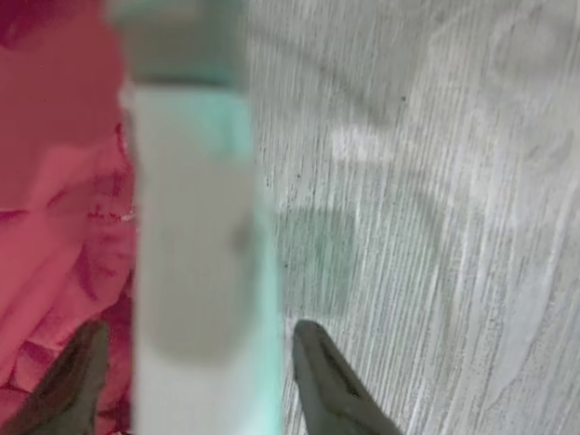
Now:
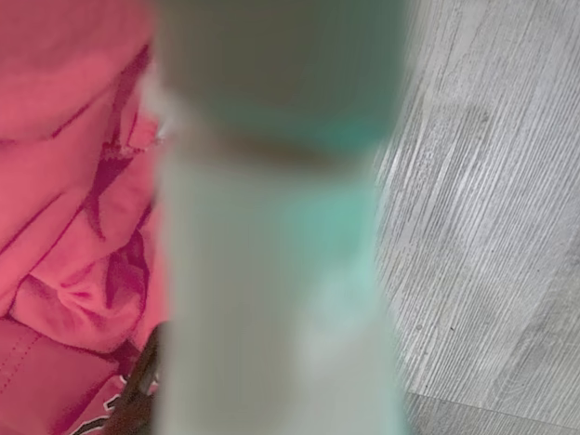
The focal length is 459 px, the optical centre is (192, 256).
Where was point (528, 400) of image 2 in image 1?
out of view
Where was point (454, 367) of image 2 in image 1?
out of view
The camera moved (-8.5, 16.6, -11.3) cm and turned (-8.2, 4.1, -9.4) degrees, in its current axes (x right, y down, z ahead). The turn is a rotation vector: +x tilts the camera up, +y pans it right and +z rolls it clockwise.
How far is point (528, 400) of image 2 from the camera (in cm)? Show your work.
Same point in image 1: out of view, so can't triangulate
Depth by eye ≈ 38.1 cm
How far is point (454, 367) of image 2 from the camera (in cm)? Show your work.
Same point in image 1: out of view, so can't triangulate
Depth by eye ≈ 38.4 cm
